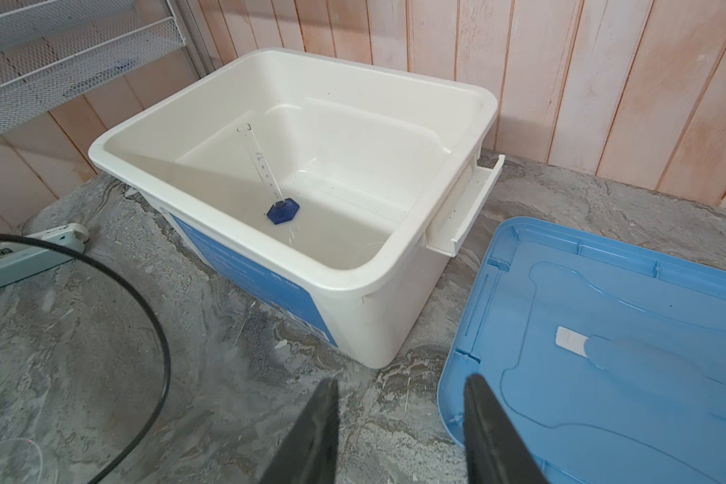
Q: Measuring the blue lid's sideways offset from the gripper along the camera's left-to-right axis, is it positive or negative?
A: positive
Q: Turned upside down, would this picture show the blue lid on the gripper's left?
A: yes
